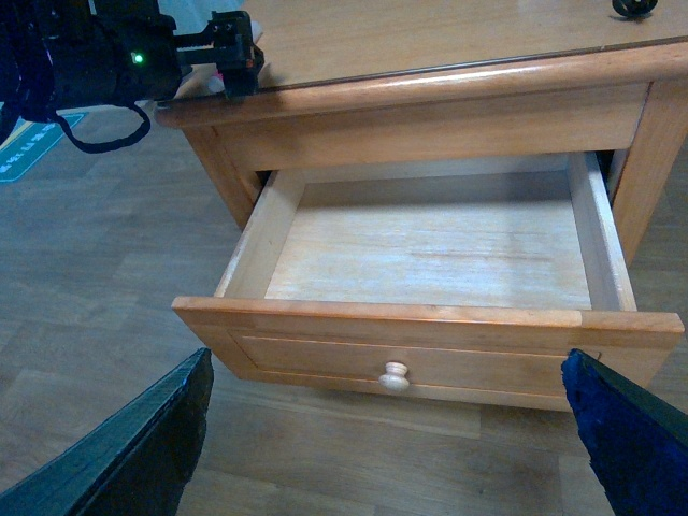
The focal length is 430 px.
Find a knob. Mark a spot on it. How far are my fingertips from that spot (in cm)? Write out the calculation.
Where the fingertips would meet: at (378, 359), depth ≈ 10.0 cm
Knob: at (392, 381), depth ≈ 34.0 cm
Forward = object depth - fingertip depth = 34.0 - 10.0 = 24.0 cm
Right of the fingertips ≈ 3.0 cm
Down from the fingertips ≈ 7.1 cm
Distance = √(forward² + right² + down²) = √(24.0² + 3.0² + 7.1²) = 25.2 cm
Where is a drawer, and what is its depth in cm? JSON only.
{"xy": [464, 271], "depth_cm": 43.6}
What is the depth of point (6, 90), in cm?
25.9
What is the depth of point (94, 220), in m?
1.217
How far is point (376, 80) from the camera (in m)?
0.349
